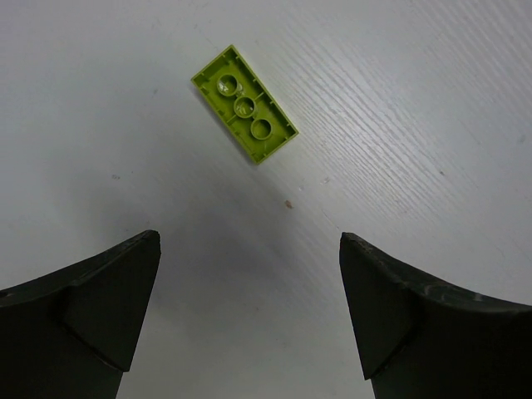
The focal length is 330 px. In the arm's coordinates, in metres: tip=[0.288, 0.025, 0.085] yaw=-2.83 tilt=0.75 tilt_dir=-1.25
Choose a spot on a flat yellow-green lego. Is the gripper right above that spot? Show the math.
Flat yellow-green lego: pixel (245, 104)
Spot straight below the gripper: (253, 212)
Error right in the image ~ -0.004 m
Error up in the image ~ 0.070 m
Image right, in the arm's axes = (cos(yaw), sin(yaw)) = (cos(-2.83), sin(-2.83)) = (-0.952, -0.307)
Image up, in the arm's axes = (-sin(yaw), cos(yaw)) = (0.307, -0.952)
Move = error right * image right + error up * image up = -0.004 * (-0.952, -0.307) + 0.070 * (0.307, -0.952) = (0.025, -0.065) m
New position = tip + move = (0.288, 0.025) + (0.025, -0.065) = (0.313, -0.040) m
Distance to move = sqrt(0.025**2 + (-0.065)**2) = 0.070 m
Lined up (within 0.02 m)? 0.070 >= 0.02, so no
